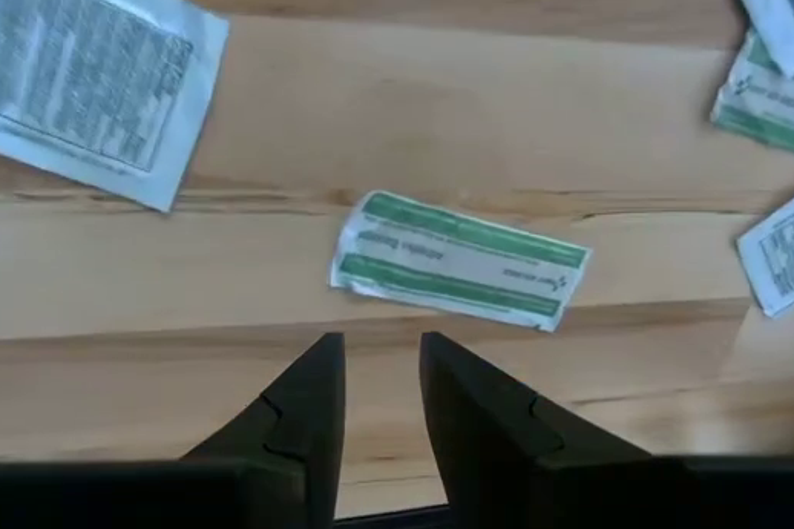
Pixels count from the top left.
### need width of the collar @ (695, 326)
Not in view.

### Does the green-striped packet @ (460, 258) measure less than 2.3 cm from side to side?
Nope.

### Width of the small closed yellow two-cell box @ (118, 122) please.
No small closed yellow two-cell box visible.

